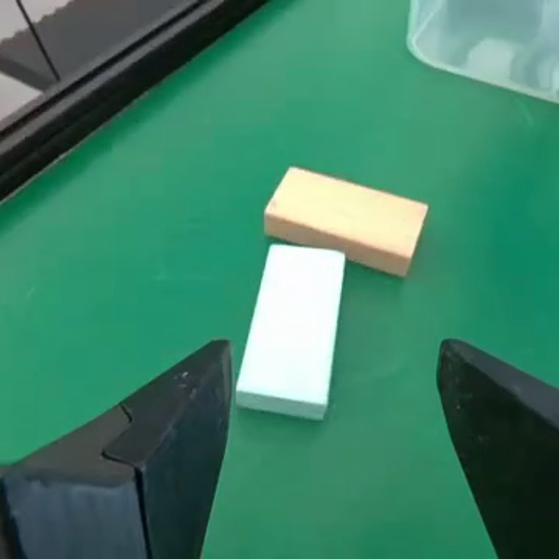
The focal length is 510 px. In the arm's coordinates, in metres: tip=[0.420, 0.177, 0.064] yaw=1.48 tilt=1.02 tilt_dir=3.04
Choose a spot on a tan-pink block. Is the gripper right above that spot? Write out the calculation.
Tan-pink block: at (343, 221)
Going straight down, the gripper lands at: (318, 470)
Error right in the picture ≈ 0.012 m
Error up in the picture ≈ 0.090 m
Picture right, in the arm's axes = (cos(yaw), sin(yaw)) = (cos(1.48), sin(1.48)) = (0.091, 0.996)
Picture up, in the arm's axes = (-sin(yaw), cos(yaw)) = (-0.996, 0.091)
Move = error right * picture right + error up * picture up = 0.012 * (0.091, 0.996) + 0.090 * (-0.996, 0.091) = (-0.089, 0.020) m
New position = tip + move = (0.420, 0.177) + (-0.089, 0.020) = (0.331, 0.197) m
Distance to move = sqrt((-0.089)^2 + 0.020^2) = 0.091 m
Lined up (within 0.02 m)? 0.091 >= 0.02, so no
